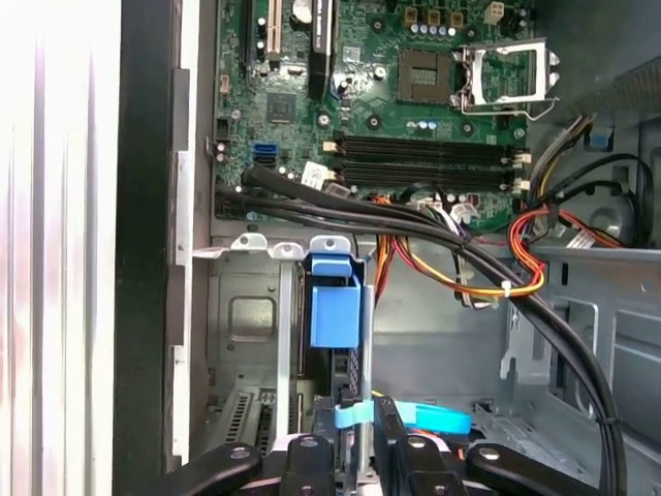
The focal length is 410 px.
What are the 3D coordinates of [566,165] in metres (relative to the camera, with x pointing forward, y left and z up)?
(0.334, -0.195, 0.072)

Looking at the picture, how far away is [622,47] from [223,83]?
26.2 cm

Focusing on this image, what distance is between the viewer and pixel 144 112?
0.494 ft

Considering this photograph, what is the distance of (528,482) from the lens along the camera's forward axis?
96 mm

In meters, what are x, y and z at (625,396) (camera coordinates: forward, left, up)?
(0.227, -0.166, -0.081)

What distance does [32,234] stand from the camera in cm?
31.3

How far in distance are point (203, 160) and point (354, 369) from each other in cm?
18.0

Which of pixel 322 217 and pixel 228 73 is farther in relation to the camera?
pixel 228 73

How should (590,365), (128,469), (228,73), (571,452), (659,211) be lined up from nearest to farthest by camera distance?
(128,469) → (590,365) → (571,452) → (228,73) → (659,211)

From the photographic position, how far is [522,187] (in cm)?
30.9

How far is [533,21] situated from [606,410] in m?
0.29

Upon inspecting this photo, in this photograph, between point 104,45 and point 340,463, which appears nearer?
point 340,463

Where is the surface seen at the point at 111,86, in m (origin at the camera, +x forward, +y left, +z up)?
(0.313, 0.170, 0.129)

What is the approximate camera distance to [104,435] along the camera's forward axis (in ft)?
1.06

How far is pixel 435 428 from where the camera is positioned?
174 millimetres

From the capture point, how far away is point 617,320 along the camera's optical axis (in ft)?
0.76

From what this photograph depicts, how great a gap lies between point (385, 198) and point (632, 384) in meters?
0.19

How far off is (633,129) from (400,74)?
20.9 centimetres

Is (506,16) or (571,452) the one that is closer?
(571,452)

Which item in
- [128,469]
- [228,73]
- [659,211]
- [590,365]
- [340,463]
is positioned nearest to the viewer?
[128,469]

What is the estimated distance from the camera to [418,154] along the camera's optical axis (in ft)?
1.03

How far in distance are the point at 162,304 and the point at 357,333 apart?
8.0cm

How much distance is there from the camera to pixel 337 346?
0.578 feet
